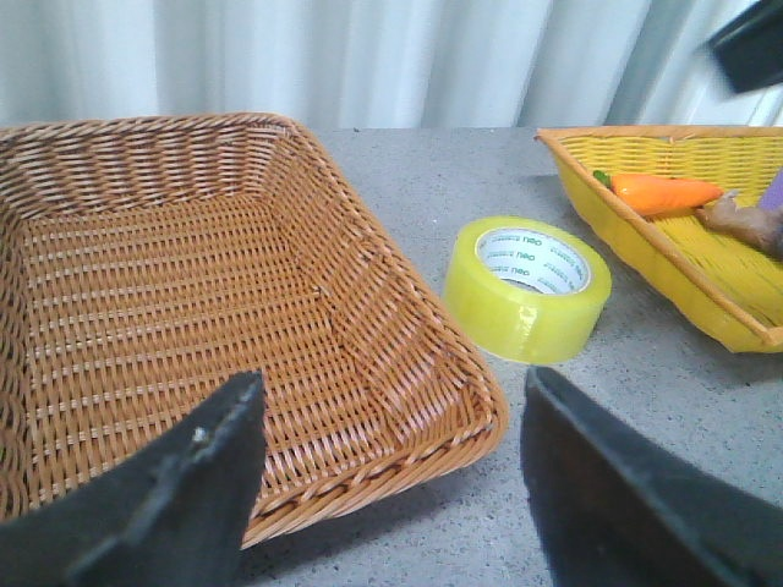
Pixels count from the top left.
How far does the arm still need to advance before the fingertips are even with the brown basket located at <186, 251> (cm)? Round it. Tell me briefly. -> Roughly 29 centimeters.
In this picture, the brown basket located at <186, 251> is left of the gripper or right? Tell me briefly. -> Left, as far as I can tell.
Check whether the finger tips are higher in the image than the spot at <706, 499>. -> Yes.
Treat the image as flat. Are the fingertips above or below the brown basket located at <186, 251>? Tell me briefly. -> The fingertips appear below the brown basket located at <186, 251> in the image.
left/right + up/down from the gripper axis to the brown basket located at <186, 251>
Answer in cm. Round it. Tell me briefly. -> It's 14 centimeters to the left and 6 centimeters down.
